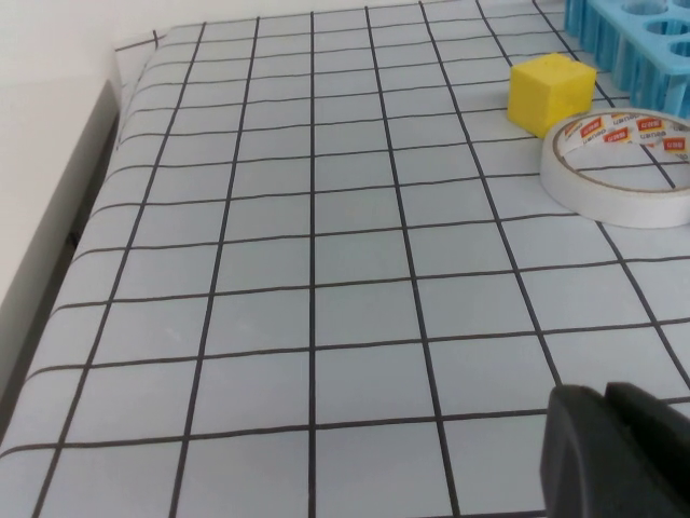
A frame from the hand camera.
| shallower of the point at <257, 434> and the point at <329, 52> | the point at <257, 434> |
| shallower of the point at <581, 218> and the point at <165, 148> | the point at <581, 218> |
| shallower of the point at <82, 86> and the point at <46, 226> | the point at <46, 226> |
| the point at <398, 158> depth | 42.4 centimeters |
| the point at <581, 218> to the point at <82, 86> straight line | 51.5 centimeters |
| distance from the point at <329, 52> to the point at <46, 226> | 26.9 centimeters |
